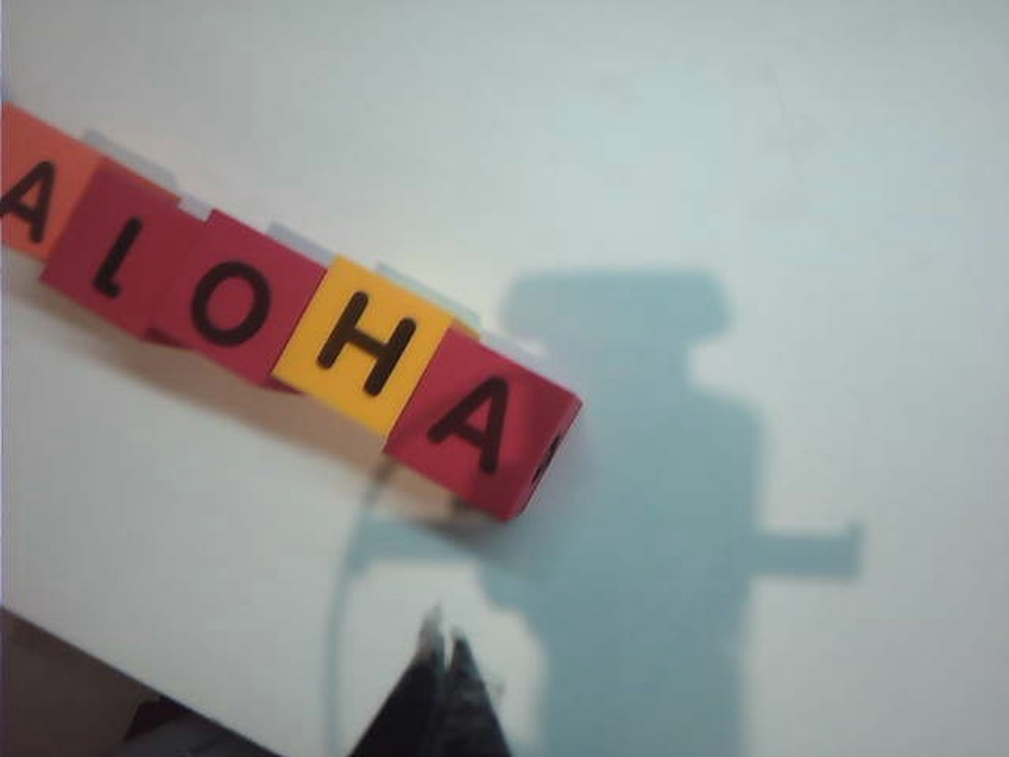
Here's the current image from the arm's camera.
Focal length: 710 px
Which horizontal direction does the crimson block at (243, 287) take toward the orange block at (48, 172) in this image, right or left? left
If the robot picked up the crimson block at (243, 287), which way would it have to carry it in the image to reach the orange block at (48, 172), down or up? up
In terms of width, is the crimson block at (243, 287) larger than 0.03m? Yes.
